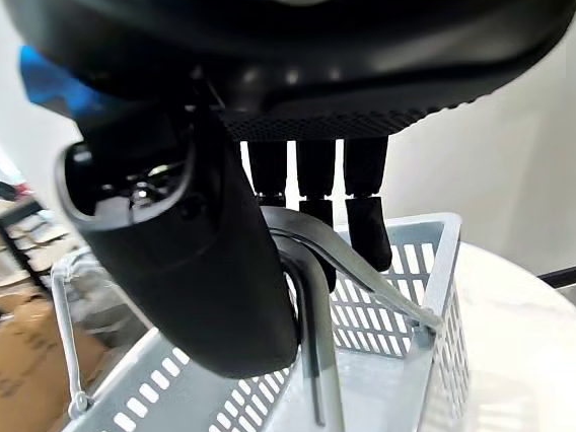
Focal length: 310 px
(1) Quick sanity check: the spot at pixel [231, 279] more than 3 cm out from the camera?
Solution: Yes.
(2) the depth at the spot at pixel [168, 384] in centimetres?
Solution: 25.2 cm.
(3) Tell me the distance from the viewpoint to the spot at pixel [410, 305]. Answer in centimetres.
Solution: 14.3 cm.
